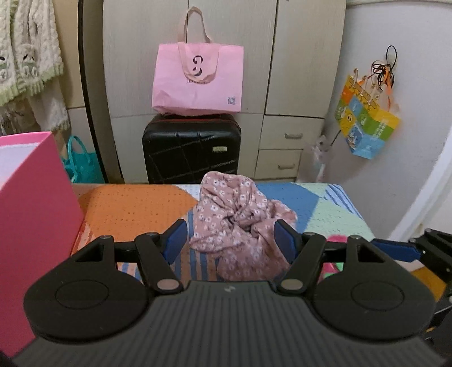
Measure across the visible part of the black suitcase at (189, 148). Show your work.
Physical size ≈ 34.7 cm
Edge pixels: (143, 149), (239, 148)
Size in pixels = √((239 − 143)² + (149 − 148)²) = 96 px
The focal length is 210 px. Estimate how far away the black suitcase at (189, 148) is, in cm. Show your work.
Depth = focal length × physical size ÷ size in pixels = 210 × 34.7 ÷ 96 = 75.9 cm
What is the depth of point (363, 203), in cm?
72.5
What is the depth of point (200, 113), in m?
0.733
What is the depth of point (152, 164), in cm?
73.9
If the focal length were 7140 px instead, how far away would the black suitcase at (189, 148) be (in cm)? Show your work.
Depth = focal length × physical size ÷ size in pixels = 7140 × 34.7 ÷ 96 = 2580.8 cm
